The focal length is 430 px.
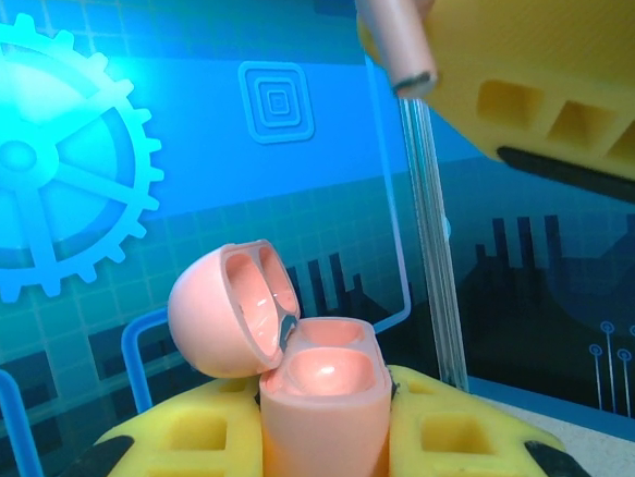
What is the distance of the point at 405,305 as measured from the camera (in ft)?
2.548

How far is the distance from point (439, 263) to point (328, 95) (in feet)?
1.196

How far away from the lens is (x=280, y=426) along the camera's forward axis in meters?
0.063

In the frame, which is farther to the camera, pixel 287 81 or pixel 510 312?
pixel 510 312

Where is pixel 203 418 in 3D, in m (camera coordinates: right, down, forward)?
(-0.019, 0.030, 0.070)

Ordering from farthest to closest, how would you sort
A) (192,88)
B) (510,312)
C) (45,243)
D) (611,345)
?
(510,312) > (611,345) > (192,88) > (45,243)

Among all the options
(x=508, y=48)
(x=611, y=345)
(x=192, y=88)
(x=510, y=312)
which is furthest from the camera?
(x=510, y=312)

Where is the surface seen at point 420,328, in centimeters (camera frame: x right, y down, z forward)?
(19.6, 17.0, 80.1)

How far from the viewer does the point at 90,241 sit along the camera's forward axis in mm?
467

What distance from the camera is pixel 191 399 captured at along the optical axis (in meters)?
0.073

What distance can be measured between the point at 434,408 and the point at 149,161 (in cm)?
50.5

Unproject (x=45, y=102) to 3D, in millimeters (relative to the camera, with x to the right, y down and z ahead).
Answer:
(-286, -143, 443)

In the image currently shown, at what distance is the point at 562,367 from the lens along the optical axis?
676 mm

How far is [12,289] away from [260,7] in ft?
1.570

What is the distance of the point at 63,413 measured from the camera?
44.5cm

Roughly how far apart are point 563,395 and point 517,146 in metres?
0.762

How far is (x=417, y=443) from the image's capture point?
0.061 metres

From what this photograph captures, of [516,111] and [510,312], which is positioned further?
[510,312]

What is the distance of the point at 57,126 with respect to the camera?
44.9 cm

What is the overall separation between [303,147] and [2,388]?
465 mm

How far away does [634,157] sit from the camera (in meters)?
0.068

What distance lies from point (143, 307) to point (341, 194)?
345 mm

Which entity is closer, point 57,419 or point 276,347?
point 276,347
